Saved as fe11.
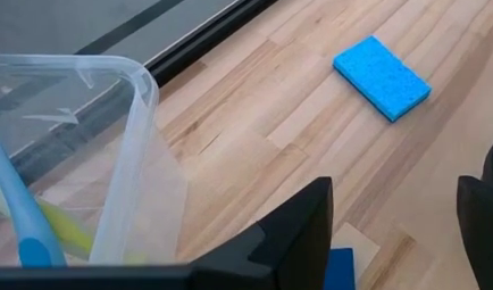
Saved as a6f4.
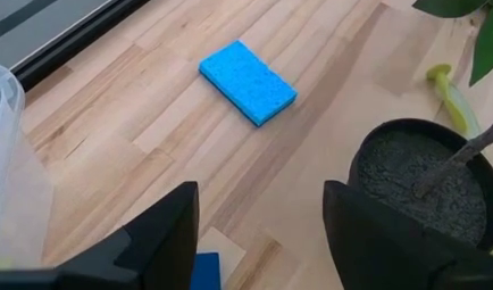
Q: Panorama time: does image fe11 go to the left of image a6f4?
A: Yes.
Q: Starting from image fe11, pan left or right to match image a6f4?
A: Right.
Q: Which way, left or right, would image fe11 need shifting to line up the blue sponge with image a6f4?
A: Left.
